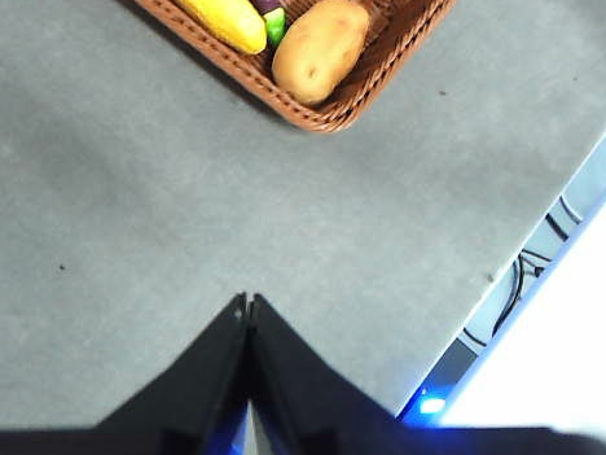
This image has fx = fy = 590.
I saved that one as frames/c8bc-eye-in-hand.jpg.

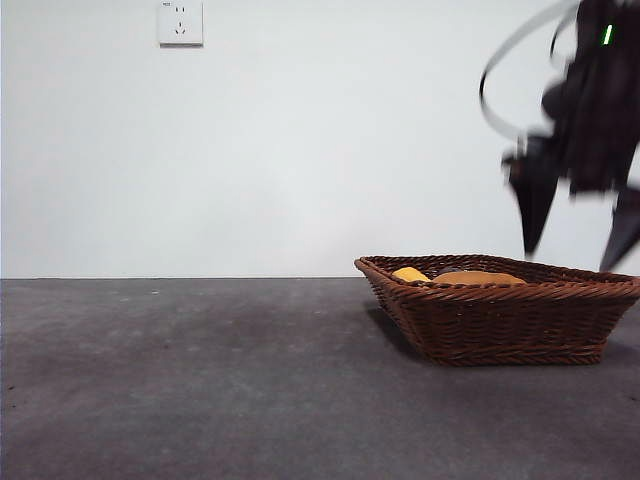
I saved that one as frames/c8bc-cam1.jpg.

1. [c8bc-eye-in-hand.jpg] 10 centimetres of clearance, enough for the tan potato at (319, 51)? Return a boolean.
True
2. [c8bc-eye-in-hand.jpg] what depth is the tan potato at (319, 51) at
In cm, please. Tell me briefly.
Depth: 45.8 centimetres.
